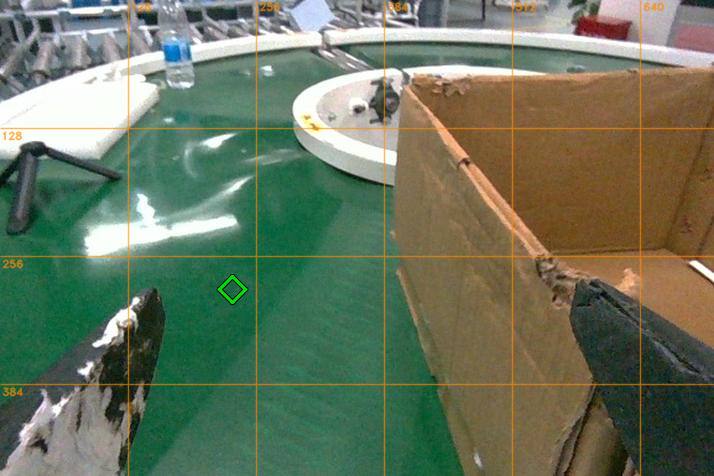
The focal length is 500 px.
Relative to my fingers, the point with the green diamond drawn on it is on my left.
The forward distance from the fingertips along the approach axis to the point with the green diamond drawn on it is 0.311 m.
